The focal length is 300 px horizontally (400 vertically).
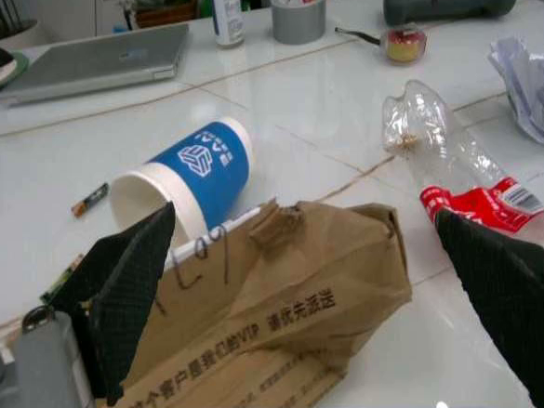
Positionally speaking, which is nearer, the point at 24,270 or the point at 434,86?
the point at 24,270

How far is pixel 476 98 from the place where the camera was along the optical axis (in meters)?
0.382

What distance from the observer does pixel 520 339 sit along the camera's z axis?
0.258 ft

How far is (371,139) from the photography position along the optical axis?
352 mm

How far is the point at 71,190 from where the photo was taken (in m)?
0.352

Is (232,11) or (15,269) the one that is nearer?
(15,269)

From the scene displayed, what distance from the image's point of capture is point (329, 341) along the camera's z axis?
176mm

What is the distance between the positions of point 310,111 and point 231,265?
26.1cm

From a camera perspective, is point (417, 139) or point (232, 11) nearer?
point (417, 139)

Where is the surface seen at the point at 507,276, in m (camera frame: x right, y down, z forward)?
(0.065, 0.015, 0.082)

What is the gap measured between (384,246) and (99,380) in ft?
0.424

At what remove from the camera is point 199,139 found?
0.261m

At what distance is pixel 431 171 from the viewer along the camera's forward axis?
0.282 meters

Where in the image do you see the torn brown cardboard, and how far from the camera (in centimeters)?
[294, 309], 17.5 centimeters

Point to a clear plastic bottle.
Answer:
[461, 160]

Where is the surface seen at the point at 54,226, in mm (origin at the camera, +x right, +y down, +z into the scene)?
(-232, 18, 317)

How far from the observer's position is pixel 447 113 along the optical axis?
297 millimetres

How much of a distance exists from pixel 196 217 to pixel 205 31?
511mm
